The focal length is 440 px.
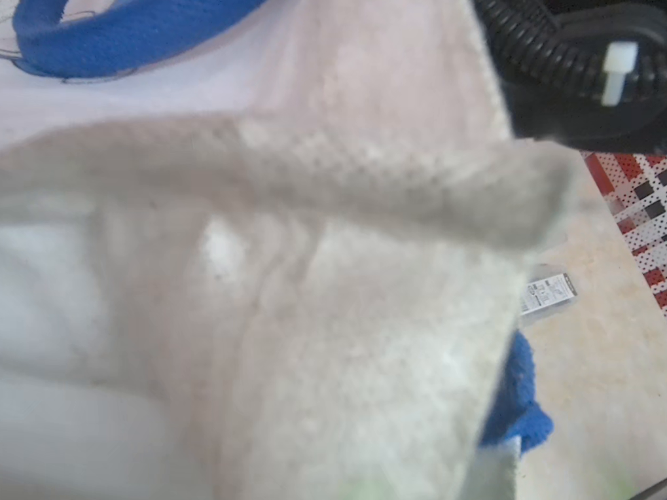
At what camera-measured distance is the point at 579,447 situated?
40.5 centimetres

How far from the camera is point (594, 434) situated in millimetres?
422

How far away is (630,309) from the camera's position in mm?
550

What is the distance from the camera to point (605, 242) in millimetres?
596

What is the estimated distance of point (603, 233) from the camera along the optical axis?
0.60m

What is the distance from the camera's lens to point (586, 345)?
477 mm

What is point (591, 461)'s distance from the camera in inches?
15.96

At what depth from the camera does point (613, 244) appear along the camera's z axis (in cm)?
60.2
